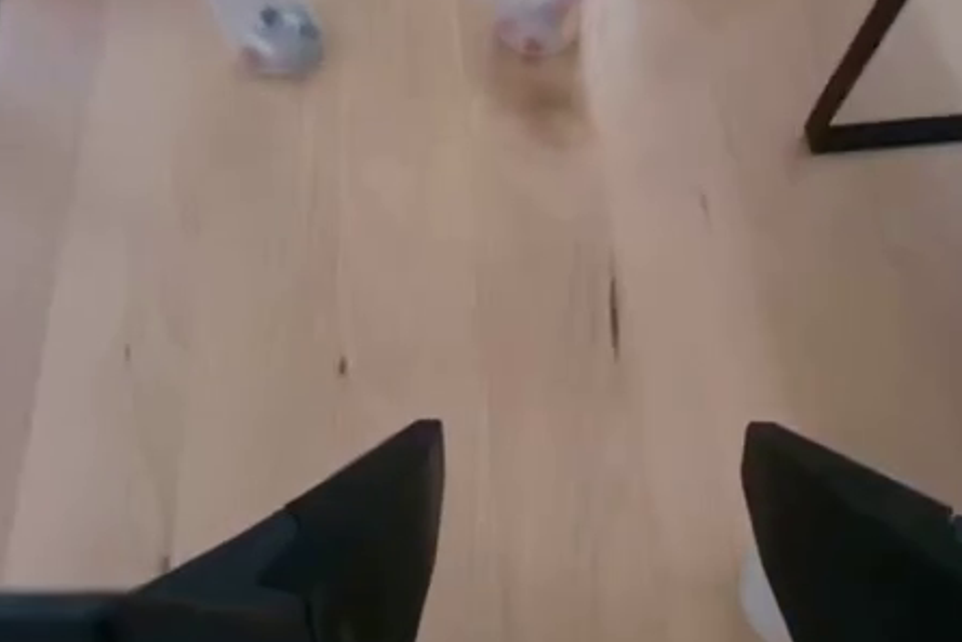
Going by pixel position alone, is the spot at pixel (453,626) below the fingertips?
yes
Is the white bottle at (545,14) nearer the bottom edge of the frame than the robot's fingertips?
no
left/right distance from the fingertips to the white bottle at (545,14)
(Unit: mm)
left by 5
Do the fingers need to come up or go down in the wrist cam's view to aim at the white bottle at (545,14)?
up
